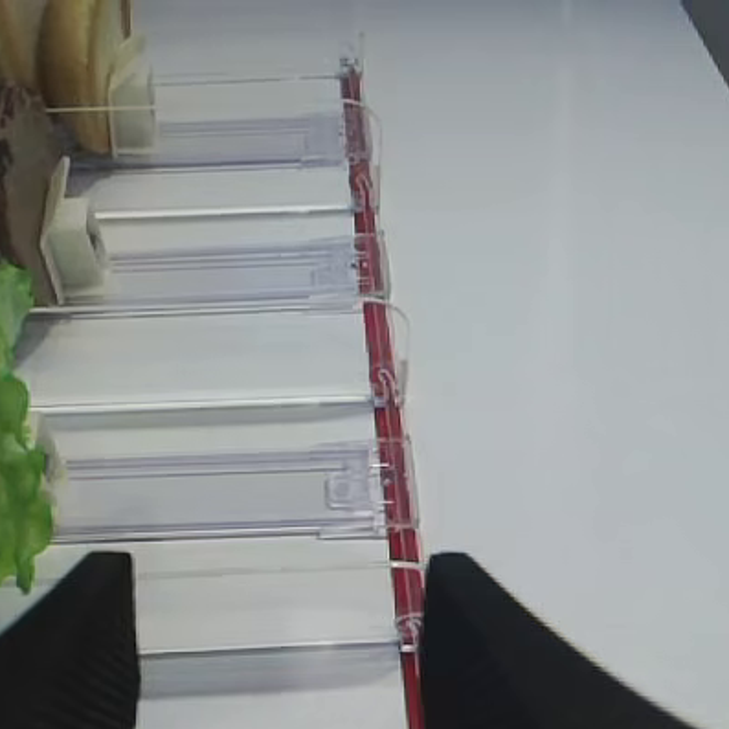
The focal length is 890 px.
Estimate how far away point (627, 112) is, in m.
0.479
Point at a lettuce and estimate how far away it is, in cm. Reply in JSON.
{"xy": [6, 496], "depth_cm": 24.8}
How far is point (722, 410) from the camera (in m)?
0.358
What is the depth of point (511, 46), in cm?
51.9
